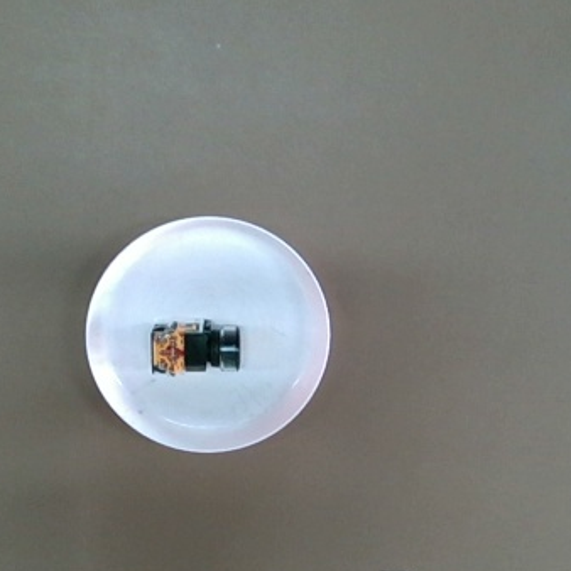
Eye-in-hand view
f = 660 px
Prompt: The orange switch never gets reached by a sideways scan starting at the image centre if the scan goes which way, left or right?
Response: Right

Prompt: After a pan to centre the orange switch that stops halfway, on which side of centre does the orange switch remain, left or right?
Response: Left

